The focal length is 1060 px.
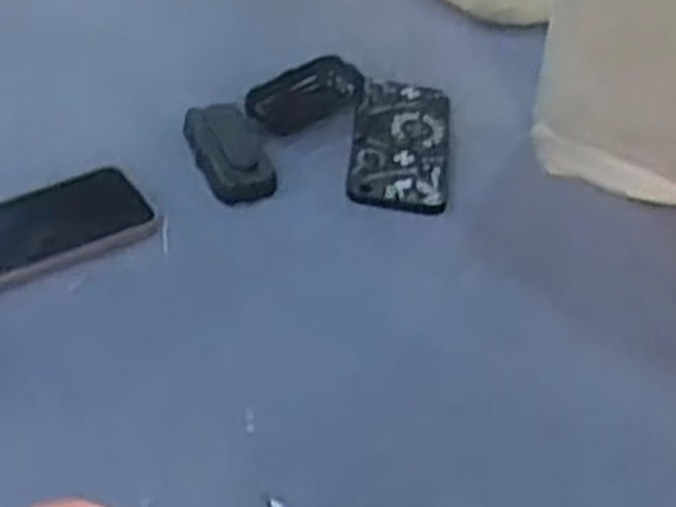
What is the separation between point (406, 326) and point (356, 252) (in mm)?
82

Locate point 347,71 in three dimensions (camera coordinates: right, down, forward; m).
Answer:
(0.009, -0.165, 0.966)

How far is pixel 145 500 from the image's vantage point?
0.631 meters

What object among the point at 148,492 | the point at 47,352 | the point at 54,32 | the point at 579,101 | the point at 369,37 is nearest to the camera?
the point at 148,492

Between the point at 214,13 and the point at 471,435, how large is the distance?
0.542 meters

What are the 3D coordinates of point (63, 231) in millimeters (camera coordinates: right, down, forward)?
(-206, -16, 785)

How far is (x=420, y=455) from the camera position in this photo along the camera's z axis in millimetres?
662

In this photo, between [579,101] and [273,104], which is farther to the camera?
[273,104]

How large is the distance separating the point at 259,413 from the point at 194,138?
291mm

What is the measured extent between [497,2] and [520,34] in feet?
0.137

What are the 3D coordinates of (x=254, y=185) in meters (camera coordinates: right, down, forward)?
(-0.067, -0.054, 0.846)

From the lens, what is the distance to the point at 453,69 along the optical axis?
1.045 metres

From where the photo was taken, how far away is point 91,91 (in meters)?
0.885

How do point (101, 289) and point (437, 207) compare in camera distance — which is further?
point (437, 207)

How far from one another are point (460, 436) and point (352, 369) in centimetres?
8.2

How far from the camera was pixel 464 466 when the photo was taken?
0.657 m

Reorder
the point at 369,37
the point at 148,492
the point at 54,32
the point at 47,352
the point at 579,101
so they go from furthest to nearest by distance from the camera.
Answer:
the point at 369,37 → the point at 54,32 → the point at 579,101 → the point at 47,352 → the point at 148,492

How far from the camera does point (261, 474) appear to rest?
0.653 m

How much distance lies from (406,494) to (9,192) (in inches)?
15.30

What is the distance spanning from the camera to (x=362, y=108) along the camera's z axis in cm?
94.5

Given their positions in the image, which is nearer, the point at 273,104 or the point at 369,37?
the point at 273,104

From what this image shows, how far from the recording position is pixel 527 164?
3.100 feet

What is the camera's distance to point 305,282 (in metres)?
0.769
